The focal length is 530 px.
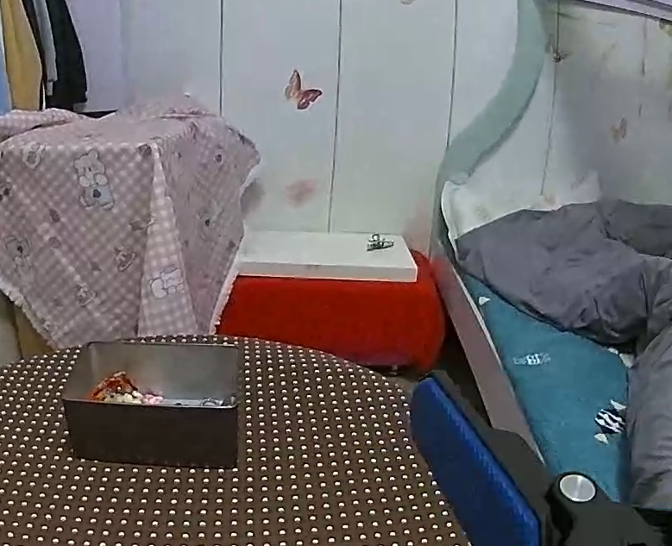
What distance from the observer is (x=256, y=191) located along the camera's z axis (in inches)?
72.36

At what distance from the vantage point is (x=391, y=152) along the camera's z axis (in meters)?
1.80

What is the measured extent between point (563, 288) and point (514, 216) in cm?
43.1

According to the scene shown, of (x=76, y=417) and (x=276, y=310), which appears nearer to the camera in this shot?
(x=76, y=417)

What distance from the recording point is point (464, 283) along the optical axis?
1551mm

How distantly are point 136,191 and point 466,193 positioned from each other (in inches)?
44.62

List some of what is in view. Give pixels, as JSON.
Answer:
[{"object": "colourful jewelry", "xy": [122, 389]}]

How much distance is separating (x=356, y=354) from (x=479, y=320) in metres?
0.48

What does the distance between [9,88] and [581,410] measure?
60.71 inches

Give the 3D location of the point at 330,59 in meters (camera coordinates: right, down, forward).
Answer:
(0.006, -0.697, 1.673)

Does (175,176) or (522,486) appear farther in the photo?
(175,176)

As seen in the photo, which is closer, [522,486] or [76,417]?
[522,486]

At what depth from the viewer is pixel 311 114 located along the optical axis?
1.74 meters

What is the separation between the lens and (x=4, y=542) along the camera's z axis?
298mm

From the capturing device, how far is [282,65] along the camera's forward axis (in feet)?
5.48

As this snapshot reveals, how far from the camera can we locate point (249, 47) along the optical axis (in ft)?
5.38

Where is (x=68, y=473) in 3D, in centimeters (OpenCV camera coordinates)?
(-21.1, 17.4, 38.1)

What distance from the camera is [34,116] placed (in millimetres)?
1177
